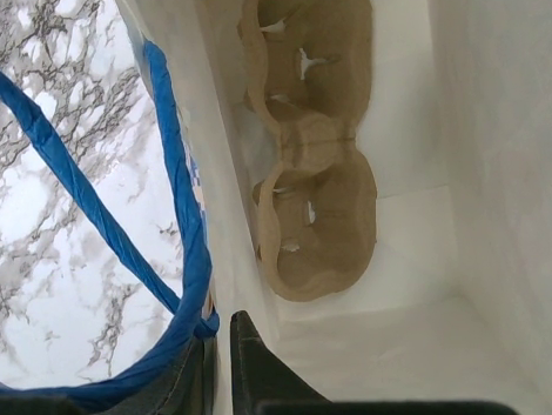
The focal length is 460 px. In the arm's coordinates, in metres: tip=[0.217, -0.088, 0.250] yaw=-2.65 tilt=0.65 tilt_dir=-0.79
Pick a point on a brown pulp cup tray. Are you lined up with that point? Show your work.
Brown pulp cup tray: at (305, 25)
Spot straight below the gripper: (292, 217)
Gap right in the picture ≈ 0.006 m
Gap up in the picture ≈ 0.135 m
Picture right, in the arm's axes = (cos(yaw), sin(yaw)) = (cos(-2.65), sin(-2.65)) = (-0.882, -0.472)
Picture up, in the arm's axes = (-sin(yaw), cos(yaw)) = (0.472, -0.882)
Move = gap right × picture right + gap up × picture up = 0.006 × (-0.882, -0.472) + 0.135 × (0.472, -0.882) = (0.058, -0.122) m
New position = tip + move = (0.217, -0.088) + (0.058, -0.122) = (0.275, -0.210) m
Length of the move = √(0.058² + (-0.122)²) = 0.135 m
Lined up (within 0.02 m)? 0.135 ≥ 0.02, so no
